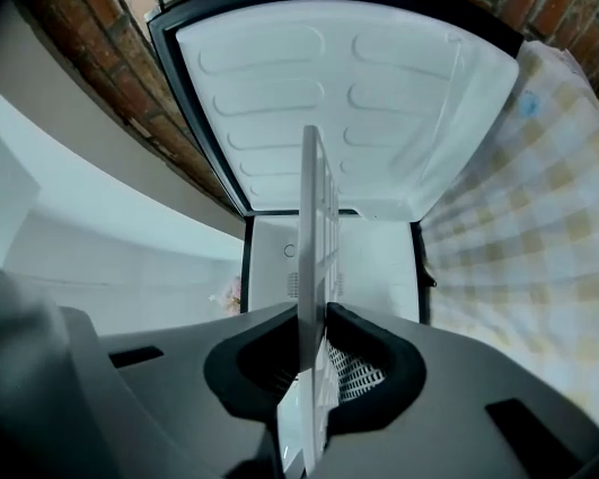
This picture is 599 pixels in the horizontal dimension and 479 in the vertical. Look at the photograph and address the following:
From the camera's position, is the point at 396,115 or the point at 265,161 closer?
the point at 396,115

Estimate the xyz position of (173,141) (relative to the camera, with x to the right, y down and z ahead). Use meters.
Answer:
(-0.317, -0.230, 0.335)

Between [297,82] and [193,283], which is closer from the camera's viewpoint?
[297,82]

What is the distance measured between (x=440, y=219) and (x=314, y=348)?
41.4 cm

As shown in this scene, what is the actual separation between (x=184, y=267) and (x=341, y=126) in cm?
300.6

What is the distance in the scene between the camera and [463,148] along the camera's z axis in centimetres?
16.0

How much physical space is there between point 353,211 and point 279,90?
0.311 m

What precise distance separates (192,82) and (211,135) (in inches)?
3.30

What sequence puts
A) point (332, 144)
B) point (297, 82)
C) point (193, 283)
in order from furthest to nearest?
1. point (193, 283)
2. point (332, 144)
3. point (297, 82)

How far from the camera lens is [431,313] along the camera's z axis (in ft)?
1.166

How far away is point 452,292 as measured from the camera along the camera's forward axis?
0.930 feet

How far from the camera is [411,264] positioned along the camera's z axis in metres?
0.393

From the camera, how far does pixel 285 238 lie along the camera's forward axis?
2.075 ft

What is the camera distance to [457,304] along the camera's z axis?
0.266 meters

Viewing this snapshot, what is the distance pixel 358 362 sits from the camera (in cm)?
7.7

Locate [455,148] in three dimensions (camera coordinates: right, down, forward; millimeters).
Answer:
(231, -133, 173)

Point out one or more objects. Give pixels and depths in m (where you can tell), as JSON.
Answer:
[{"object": "checked cloth", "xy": [544, 231]}, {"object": "shelf", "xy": [313, 265], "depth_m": 0.092}, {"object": "open fridge door", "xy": [342, 107], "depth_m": 0.176}]

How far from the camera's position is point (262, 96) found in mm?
172
